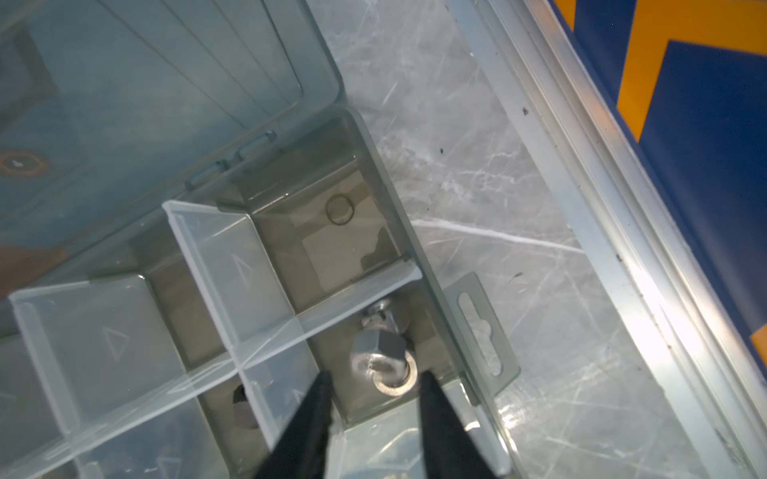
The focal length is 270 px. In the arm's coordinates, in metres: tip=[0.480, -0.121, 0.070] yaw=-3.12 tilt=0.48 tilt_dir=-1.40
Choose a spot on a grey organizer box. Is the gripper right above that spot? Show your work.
Grey organizer box: at (203, 295)
Spot straight below the gripper: (385, 333)
Offset right in the image: about -0.062 m
Offset up in the image: about 0.029 m
Image right, in the arm's axes = (cos(yaw), sin(yaw)) = (cos(-3.12), sin(-3.12)) = (-1.000, -0.022)
Image up, in the arm's axes = (-sin(yaw), cos(yaw)) = (0.022, -1.000)
Move = offset right * image right + offset up * image up = -0.062 * (-1.000, -0.022) + 0.029 * (0.022, -1.000) = (0.063, -0.028) m
New position = tip + move = (0.480, -0.121) + (0.063, -0.028) = (0.543, -0.149) m
Length of the move = sqrt(0.063^2 + (-0.028)^2) = 0.069 m
Lined up (within 0.02 m)? 0.069 >= 0.02, so no
